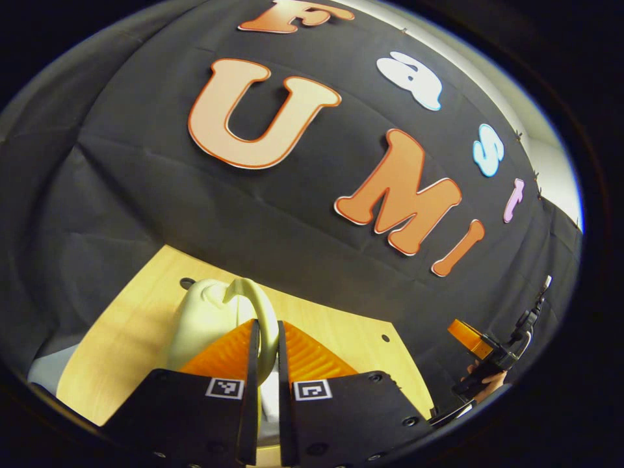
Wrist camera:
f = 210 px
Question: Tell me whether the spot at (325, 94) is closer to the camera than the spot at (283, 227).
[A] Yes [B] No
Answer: A

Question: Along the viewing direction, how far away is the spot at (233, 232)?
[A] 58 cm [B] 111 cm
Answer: A

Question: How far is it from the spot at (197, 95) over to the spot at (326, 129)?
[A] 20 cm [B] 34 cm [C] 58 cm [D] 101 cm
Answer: B

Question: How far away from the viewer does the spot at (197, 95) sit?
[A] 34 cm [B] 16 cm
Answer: A

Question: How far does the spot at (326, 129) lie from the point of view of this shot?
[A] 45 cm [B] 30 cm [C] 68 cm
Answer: A

